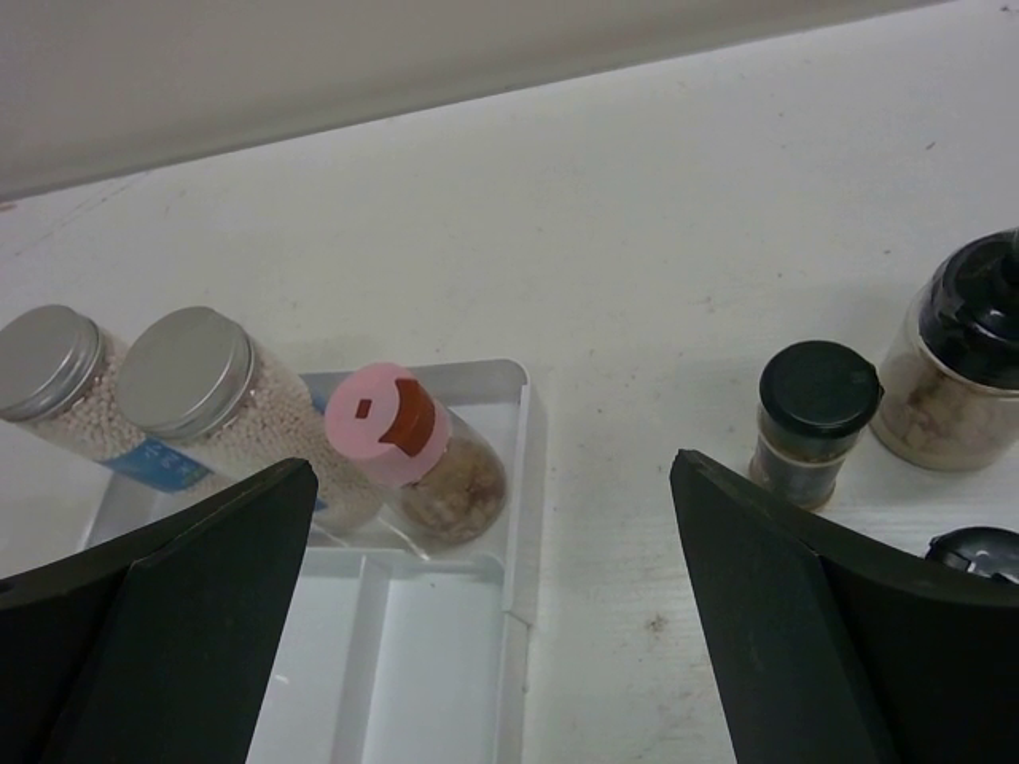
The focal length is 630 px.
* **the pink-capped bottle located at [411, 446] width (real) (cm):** 4.7
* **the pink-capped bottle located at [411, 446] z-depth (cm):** 26.7
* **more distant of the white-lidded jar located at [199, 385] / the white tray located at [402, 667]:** white tray
